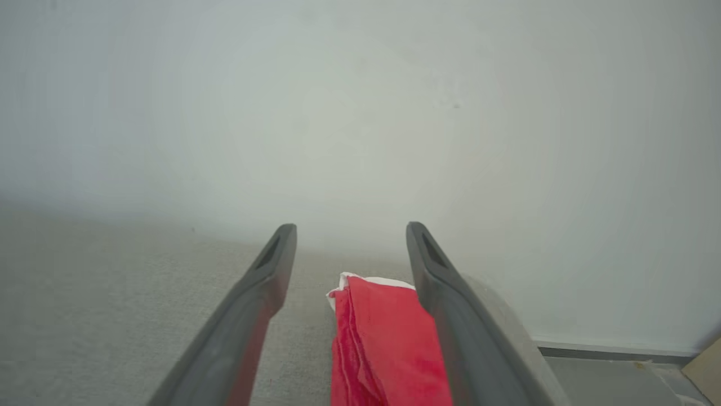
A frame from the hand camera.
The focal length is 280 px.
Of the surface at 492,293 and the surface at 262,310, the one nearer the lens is the surface at 262,310.
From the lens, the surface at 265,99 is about 40 centimeters away.
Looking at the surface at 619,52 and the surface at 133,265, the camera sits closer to the surface at 133,265.
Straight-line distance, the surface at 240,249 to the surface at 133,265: 12 centimeters.
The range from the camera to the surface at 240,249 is 36 centimeters.
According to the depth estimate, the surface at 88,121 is 41 centimeters from the camera.
